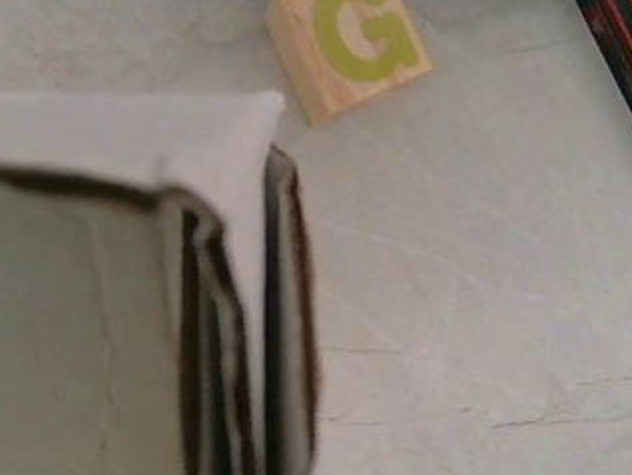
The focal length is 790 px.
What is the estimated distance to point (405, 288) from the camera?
199 mm

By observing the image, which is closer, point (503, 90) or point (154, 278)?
point (154, 278)

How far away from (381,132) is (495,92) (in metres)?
0.03

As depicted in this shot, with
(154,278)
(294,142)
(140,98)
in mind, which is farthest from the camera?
(294,142)

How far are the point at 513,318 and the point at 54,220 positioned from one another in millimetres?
122

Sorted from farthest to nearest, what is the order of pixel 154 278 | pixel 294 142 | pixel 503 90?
pixel 503 90 → pixel 294 142 → pixel 154 278

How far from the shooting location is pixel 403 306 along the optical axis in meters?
0.20

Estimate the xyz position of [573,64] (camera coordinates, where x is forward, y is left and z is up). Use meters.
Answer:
(0.222, -0.069, 0.046)

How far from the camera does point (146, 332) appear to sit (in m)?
0.14

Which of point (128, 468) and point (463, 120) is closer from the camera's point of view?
point (128, 468)

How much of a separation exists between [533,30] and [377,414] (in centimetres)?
11.0

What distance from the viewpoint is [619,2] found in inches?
8.67

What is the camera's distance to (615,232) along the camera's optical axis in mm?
220

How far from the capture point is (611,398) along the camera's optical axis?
213 mm

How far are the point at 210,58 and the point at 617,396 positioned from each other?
13.8 cm

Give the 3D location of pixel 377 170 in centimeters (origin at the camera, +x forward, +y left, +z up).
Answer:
(20.1, -1.5, 1.6)

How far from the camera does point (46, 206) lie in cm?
13.8

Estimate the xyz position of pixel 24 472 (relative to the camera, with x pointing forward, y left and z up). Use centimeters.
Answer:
(14.5, 5.7, -4.5)

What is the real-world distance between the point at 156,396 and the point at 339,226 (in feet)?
0.23

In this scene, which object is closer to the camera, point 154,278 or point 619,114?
point 154,278

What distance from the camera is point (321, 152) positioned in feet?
0.64

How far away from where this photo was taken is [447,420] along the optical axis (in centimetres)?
19.8

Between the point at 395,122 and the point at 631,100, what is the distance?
0.226 feet
